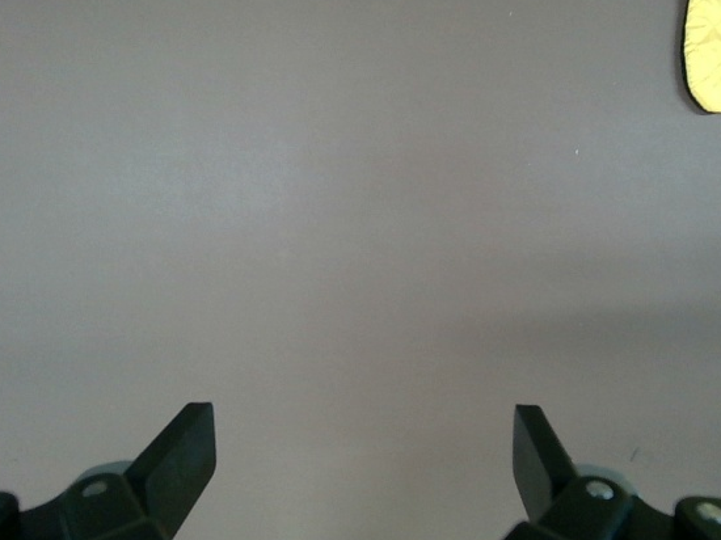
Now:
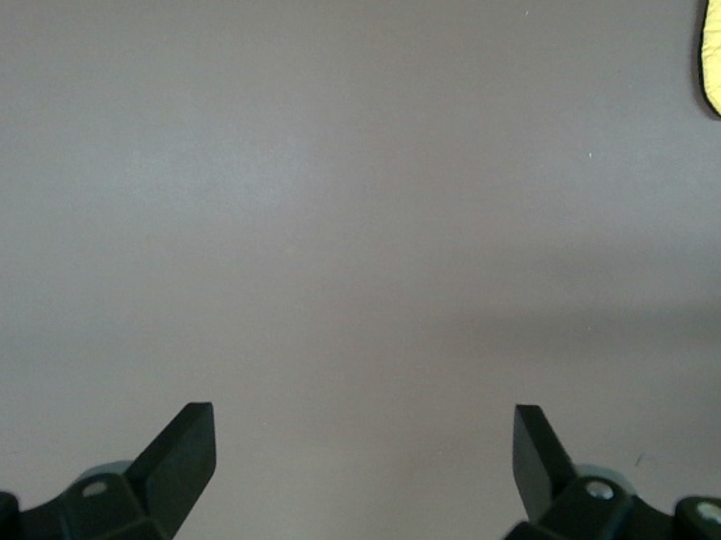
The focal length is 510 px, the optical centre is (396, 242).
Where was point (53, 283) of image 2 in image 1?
[49, 291]
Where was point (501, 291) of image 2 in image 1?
[492, 289]
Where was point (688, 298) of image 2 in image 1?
[679, 291]
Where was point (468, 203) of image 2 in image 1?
[457, 203]
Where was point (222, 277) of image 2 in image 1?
[215, 281]
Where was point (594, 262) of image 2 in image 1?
[584, 258]
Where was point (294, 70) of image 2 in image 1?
[282, 75]
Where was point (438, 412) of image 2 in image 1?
[433, 410]
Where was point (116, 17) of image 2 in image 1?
[106, 28]
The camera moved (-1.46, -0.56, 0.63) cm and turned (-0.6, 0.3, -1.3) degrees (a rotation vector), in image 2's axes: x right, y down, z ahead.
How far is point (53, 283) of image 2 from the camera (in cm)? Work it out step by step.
In image 1: (49, 291)
Lens distortion: small
With the camera's turn undone = (49, 291) rotated by (0.6, -0.3, 1.3) degrees = (44, 278)
Disparity in x = 44 - 53 = -9 px, too small to triangulate
Depth by eye ≈ 60.1 cm
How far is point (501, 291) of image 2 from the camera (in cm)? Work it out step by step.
In image 1: (492, 289)
Lens distortion: small
With the camera's turn undone = (492, 289) rotated by (0.6, -0.3, 1.3) degrees = (488, 286)
Disparity in x = 488 - 501 = -13 px
Pixels from centre = 488 - 396 = 92 px
Depth = (focal length * move right - pixels from centre * move ahead) / disparity = (510 * (-1.46) - 92 * 0.63) / (-13) = (-744.6 - 57.96) / (-13) = -802.56 / (-13) = 61.7 cm
